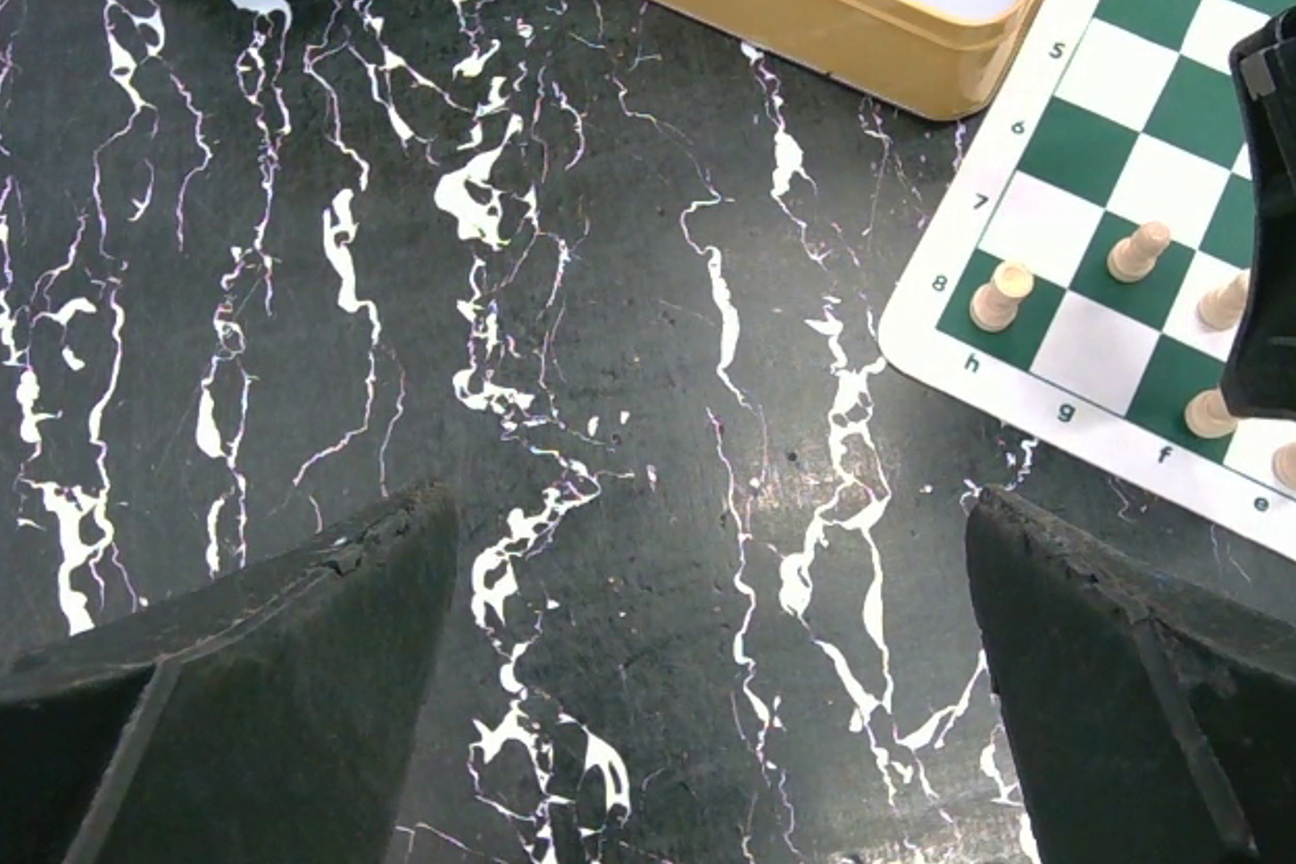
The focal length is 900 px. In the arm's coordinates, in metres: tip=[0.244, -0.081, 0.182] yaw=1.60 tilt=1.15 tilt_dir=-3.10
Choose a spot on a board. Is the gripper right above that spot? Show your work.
Board: pixel (1110, 148)
Where the gripper would land: (728, 580)
Offset right in the image ≈ 0.149 m
Offset up in the image ≈ 0.164 m
Image right, in the arm's axes = (cos(yaw), sin(yaw)) = (cos(1.60), sin(1.60)) = (-0.029, 1.000)
Image up, in the arm's axes = (-sin(yaw), cos(yaw)) = (-1.000, -0.029)
Move = offset right × image right + offset up × image up = 0.149 × (-0.029, 1.000) + 0.164 × (-1.000, -0.029) = (-0.168, 0.144) m
Goal = tip + move = (0.244, -0.081) + (-0.168, 0.144) = (0.076, 0.063) m
Distance to move = √((-0.168)² + 0.144²) = 0.221 m
Lined up (within 0.02 m)? 0.221 ≥ 0.02, so no
